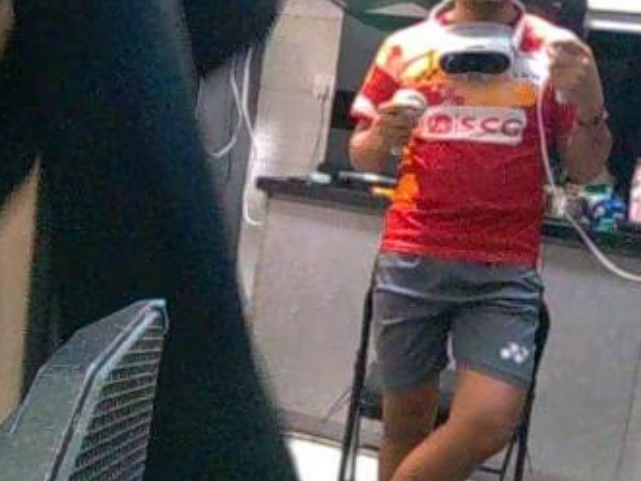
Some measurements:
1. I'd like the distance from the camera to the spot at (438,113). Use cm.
I'd estimate 133.0 cm.
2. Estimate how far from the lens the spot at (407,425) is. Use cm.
Looks like 136.0 cm.
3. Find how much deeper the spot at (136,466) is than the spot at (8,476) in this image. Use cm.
It's 2.2 cm farther away.
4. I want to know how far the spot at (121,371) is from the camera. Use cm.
Its depth is about 9.1 cm.
